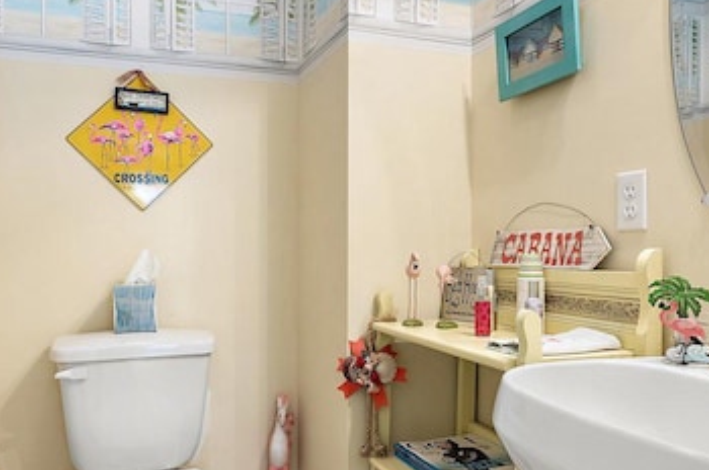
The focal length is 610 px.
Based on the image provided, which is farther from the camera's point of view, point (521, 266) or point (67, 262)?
point (67, 262)

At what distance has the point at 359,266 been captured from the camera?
66.8 inches

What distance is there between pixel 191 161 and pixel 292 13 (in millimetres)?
629

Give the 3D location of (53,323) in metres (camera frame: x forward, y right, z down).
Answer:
(1.86, -0.93, 0.28)

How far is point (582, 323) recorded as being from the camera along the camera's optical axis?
131cm

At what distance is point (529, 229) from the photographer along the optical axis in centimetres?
156

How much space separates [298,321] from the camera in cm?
212

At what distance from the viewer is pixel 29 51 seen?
1.90 metres

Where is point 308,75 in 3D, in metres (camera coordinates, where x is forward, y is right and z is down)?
(2.09, -0.15, -0.52)

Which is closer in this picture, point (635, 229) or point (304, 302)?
point (635, 229)

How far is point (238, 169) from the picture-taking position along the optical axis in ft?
6.86

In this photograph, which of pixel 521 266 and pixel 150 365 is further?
pixel 150 365

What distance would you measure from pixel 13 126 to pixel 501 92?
1.43 meters

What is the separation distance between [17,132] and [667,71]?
5.74 feet

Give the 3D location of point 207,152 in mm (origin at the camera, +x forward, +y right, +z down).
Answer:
(2056, -486, -263)

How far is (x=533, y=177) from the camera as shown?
1.56 meters

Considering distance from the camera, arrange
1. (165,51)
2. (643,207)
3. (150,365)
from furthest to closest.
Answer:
(165,51)
(150,365)
(643,207)

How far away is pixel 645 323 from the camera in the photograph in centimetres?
115

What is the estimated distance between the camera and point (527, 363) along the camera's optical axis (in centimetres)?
107

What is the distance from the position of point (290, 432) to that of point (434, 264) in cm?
77

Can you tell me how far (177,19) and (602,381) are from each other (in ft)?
5.62

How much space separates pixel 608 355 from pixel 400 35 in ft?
3.51

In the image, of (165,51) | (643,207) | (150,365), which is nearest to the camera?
(643,207)
